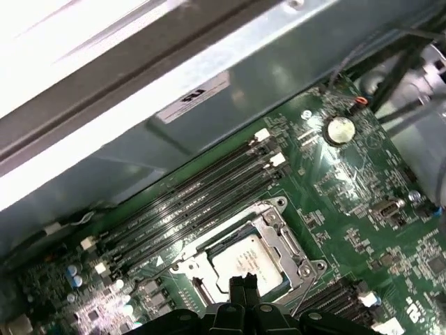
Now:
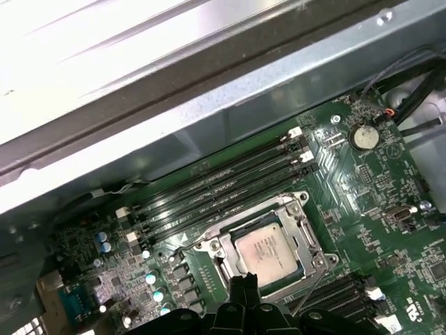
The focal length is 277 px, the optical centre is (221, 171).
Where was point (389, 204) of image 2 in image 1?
[375, 199]
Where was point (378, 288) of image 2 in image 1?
[371, 293]
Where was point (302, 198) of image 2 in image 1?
[280, 204]
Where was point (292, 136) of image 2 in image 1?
[259, 139]
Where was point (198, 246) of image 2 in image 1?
[175, 268]
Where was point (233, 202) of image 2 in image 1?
[207, 217]
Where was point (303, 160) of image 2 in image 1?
[274, 164]
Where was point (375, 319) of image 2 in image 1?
[373, 327]
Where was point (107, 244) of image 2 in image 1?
[78, 278]
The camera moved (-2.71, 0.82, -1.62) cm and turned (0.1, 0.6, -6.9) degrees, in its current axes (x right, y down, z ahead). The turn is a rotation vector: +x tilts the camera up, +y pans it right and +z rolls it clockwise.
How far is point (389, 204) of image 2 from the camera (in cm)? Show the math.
Same point in image 1: (375, 199)
Lens distortion: small
Without the rotation = (375, 199) rotated by (-0.1, -0.6, 6.9) degrees = (367, 217)
Disparity in x = 367 - 389 = -22 px
Pixels from centre = 367 - 221 = 146 px
Depth = (focal length * move right - pixels from centre * move ahead) / disparity = (277 * (-2.71) - 146 * (-1.62)) / (-22) = (-750.67 - (-236.52)) / (-22) = -514.15 / (-22) = 23.4 cm
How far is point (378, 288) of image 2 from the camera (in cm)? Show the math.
Same point in image 1: (371, 293)
Lens distortion: small
Without the rotation = (371, 293) rotated by (-0.1, -0.6, 6.9) degrees = (352, 310)
Disparity in x = 352 - 378 = -26 px
Pixels from centre = 352 - 221 = 131 px
Depth = (focal length * move right - pixels from centre * move ahead) / disparity = (277 * (-2.71) - 131 * (-1.62)) / (-26) = (-750.67 - (-212.22)) / (-26) = -538.45 / (-26) = 20.7 cm
